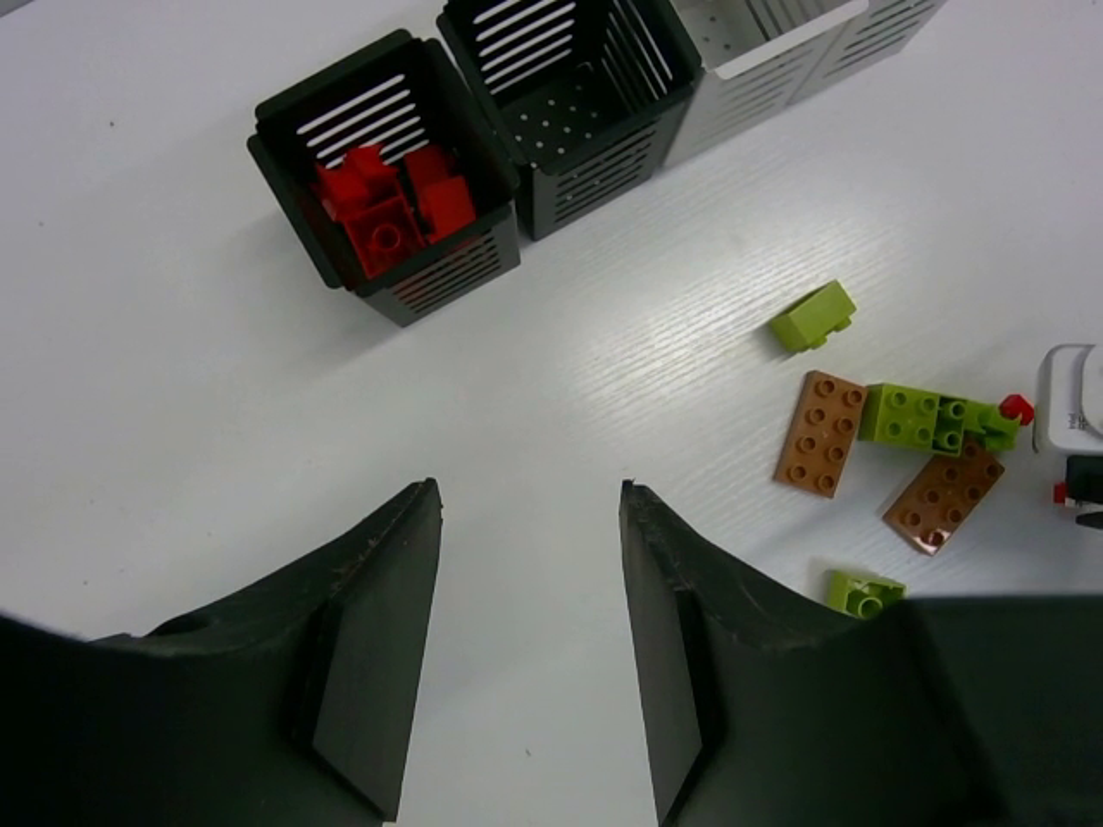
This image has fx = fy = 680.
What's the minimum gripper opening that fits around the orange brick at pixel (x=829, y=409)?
3.4 centimetres
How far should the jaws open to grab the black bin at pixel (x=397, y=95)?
8.4 centimetres
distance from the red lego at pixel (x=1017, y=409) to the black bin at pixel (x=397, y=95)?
35.8 centimetres
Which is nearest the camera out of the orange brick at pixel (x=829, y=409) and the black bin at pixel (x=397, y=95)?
the black bin
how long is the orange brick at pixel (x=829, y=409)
6.2 centimetres
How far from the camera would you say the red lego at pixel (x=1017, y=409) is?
36.8 centimetres
